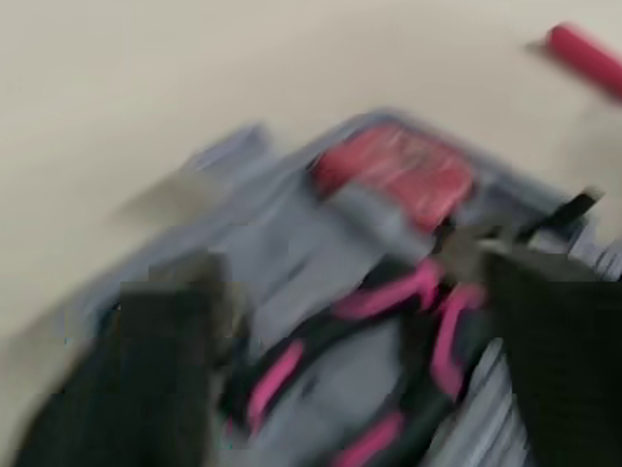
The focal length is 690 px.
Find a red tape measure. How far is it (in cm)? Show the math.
Pixel: (402, 168)
Opposite edges: (331, 149), (465, 198)
Size in the image = sqrt((465 - 331)^2 + (198 - 149)^2) = 143 px
Real size ≈ 6.1 cm
Depth = focal length * real size / size in the image = 690 * 6.1 / 143 = 29.4 cm
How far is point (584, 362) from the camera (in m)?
0.068
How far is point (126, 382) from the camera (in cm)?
6.5
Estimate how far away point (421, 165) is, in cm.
30.0
